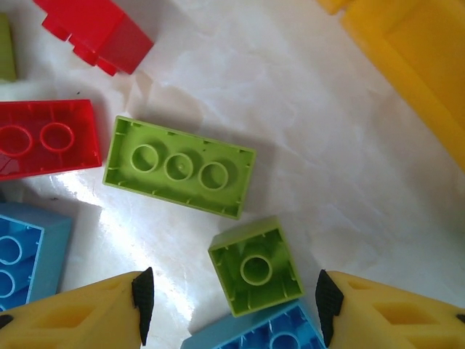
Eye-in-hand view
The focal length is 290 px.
Q: Explaining to a person looking back at the camera: is the green brick near [179, 167] on their right or left relative to the small green lego near [5, 69]?
A. left B. right
A: A
Q: Setting something down next to the green brick near [179, 167] but not between the small green lego near [5, 69] and the green brick near [179, 167], which side of the green brick near [179, 167] should it go, right or left?
A. left B. right
A: B
Q: If the camera rolled a half turn around its lens axis, which side of the image would the blue brick near [34, 234] be on, right or left?
A. right B. left
A: A
